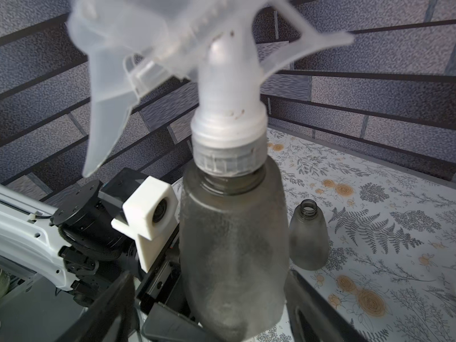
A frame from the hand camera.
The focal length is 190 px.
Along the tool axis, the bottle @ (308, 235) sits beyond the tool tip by 20 centimeters.
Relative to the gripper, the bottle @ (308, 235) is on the right.
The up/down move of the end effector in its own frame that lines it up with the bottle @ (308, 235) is 16 centimeters down.
